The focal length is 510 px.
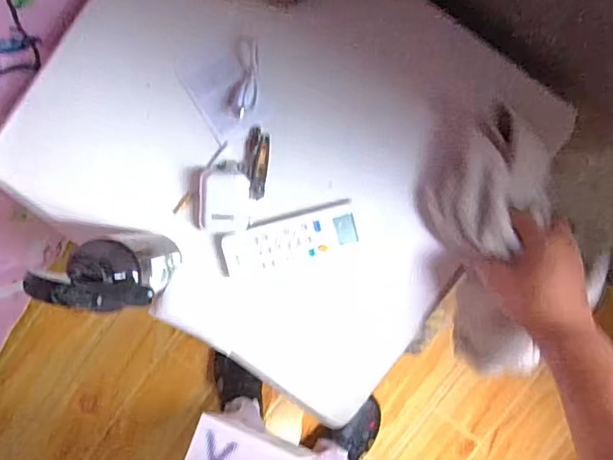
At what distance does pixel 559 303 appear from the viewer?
38.3 centimetres

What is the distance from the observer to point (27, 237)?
2.486 feet

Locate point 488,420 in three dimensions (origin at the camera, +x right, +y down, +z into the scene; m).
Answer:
(0.352, 0.367, 0.993)

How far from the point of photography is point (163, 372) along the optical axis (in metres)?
0.988

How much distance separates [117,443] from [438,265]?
2.707ft

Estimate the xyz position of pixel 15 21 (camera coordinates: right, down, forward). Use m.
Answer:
(-0.276, -0.197, 0.482)

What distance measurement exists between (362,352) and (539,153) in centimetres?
24.4

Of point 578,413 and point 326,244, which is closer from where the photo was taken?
point 578,413

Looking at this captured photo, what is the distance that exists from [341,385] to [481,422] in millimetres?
612

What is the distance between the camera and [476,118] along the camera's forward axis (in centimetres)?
43.4

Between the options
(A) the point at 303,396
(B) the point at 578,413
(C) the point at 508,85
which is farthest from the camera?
(A) the point at 303,396

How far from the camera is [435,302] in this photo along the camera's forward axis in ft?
1.629

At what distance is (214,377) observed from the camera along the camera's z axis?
976 mm

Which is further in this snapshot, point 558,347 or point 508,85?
point 508,85

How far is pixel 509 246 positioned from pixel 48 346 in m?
0.911

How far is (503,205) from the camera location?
0.434 meters

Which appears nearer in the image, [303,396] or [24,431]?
[303,396]

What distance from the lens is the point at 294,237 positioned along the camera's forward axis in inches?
18.45

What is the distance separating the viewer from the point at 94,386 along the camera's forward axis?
1.003 m

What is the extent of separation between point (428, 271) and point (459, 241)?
49mm

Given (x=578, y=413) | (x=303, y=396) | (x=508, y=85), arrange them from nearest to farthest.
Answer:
(x=578, y=413) < (x=508, y=85) < (x=303, y=396)

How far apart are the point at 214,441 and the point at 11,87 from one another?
1.397ft

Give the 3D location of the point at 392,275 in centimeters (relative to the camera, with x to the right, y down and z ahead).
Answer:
(8.2, 4.4, 49.3)
